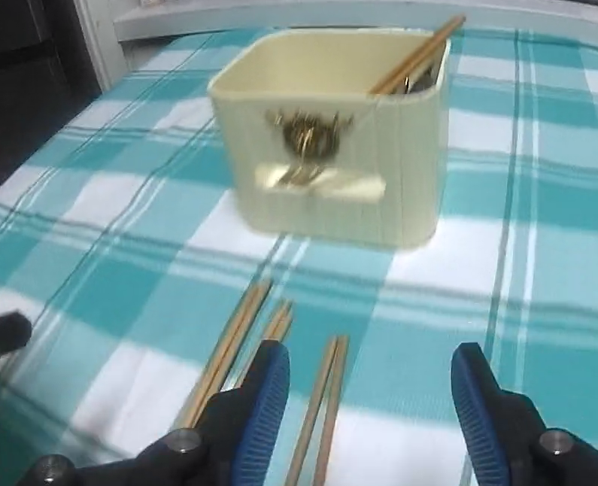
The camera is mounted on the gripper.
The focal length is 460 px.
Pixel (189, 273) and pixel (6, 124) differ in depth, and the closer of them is pixel (189, 273).
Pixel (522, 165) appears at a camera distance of 38.4 cm.
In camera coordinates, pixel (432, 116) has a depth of 26.8 cm.
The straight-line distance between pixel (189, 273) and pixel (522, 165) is 30.6 cm.
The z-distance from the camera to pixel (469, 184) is 37.7 cm.
